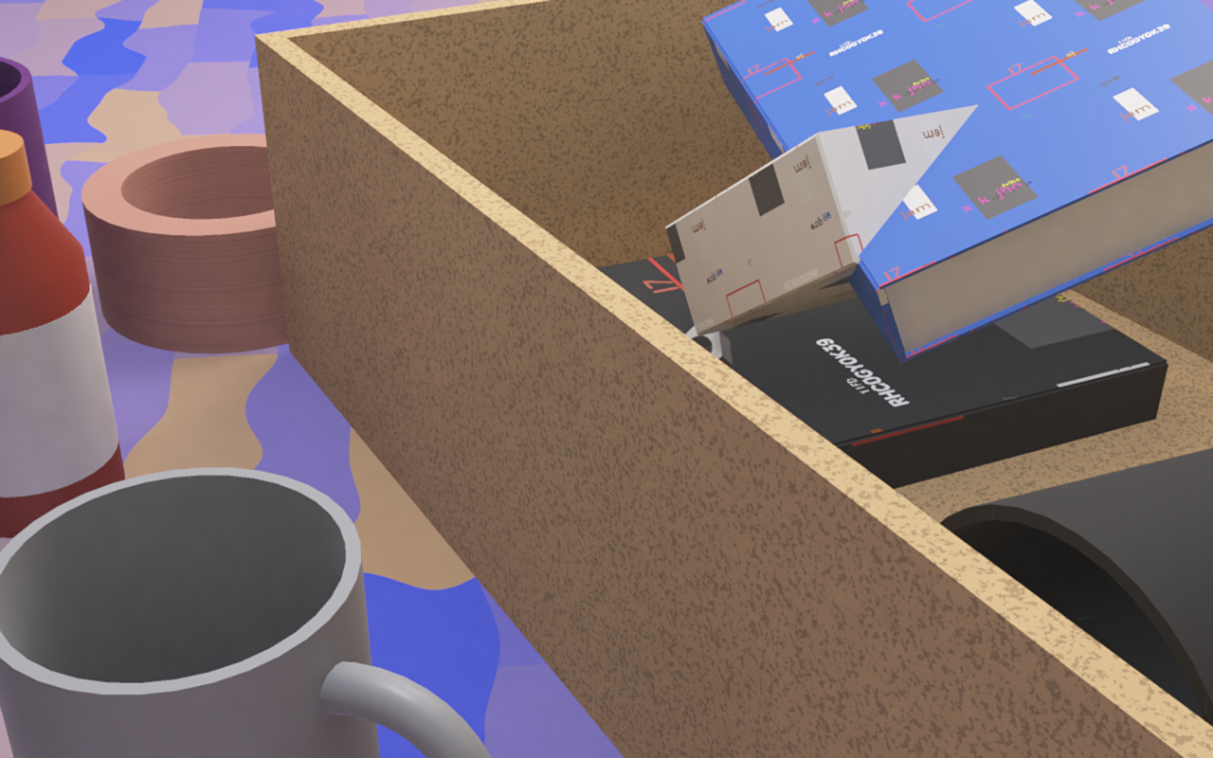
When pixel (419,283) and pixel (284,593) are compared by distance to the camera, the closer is pixel (284,593).
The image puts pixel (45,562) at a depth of 297 mm.
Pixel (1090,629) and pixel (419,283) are 198 mm apart.
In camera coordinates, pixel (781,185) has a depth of 403 mm.
